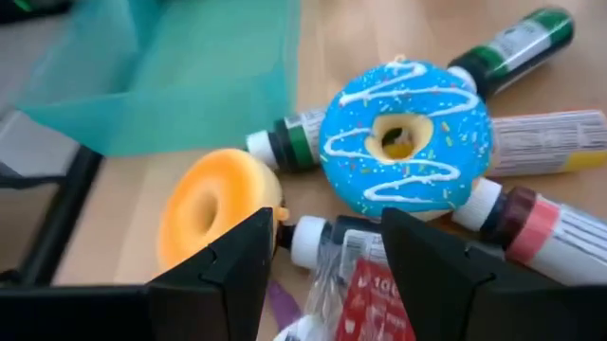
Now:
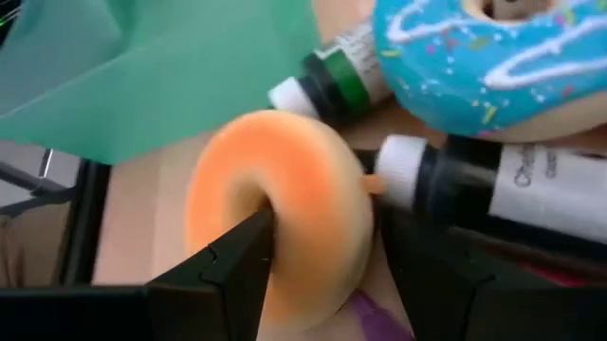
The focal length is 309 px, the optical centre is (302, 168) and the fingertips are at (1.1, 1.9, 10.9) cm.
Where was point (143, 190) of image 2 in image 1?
[129, 184]
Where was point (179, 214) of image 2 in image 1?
[155, 209]
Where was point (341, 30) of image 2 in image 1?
[309, 107]
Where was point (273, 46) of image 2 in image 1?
[257, 107]
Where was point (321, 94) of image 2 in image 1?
[281, 149]
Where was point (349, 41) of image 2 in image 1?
[308, 122]
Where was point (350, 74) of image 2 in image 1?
[303, 143]
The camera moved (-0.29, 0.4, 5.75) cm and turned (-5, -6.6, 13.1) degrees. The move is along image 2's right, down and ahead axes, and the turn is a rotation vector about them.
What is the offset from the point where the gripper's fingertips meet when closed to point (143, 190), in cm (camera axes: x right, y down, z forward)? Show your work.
In image 1: (129, 184)
Lens distortion: small
With the camera's turn undone = (129, 184) rotated by (5, 6.6, -13.1) degrees = (178, 190)
Disparity in x = 178 − 143 = 35 px
Pixels from centre = 178 − 302 = -124 px
Depth = (focal length × move right − pixels from centre × move ahead) / disparity = (309 × (-0.29) − (-124) × 5.75) / 35 = (-89.61 − (-713)) / 35 = 623.39 / 35 = 17.8 cm
Right of the camera = (x − centre x) × depth / focal length = (143 − 302) × 17.8 / 309 = -9.2 cm
Down from the camera = (y − centre y) × depth / focal length = (190 − 168) × 17.8 / 309 = 1.3 cm
Offset = (right, down, depth) − fingertips = (-9.2, 1.3, 17.8) − (1.1, 1.9, 10.9) = (-10.3, -0.6, 6.9) cm
Would the fingertips close on that exact spot? no
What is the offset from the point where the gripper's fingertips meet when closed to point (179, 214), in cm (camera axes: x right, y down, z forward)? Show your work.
In image 1: (155, 209)
Lens distortion: small
With the camera's turn undone = (155, 209) rotated by (5, 6.6, -13.1) degrees = (207, 207)
Disparity in x = 207 − 179 = 28 px
Pixels from centre = 207 − 302 = -95 px
Depth = (focal length × move right − pixels from centre × move ahead) / disparity = (309 × (-0.29) − (-95) × 5.75) / 28 = (-89.61 − (-546.25)) / 28 = 456.64 / 28 = 16.3 cm
Right of the camera = (x − centre x) × depth / focal length = (179 − 302) × 16.3 / 309 = -6.5 cm
Down from the camera = (y − centre y) × depth / focal length = (214 − 168) × 16.3 / 309 = 2.4 cm
Offset = (right, down, depth) − fingertips = (-6.5, 2.4, 16.3) − (1.1, 1.9, 10.9) = (-7.6, 0.5, 5.4) cm
Would the fingertips close on that exact spot? no
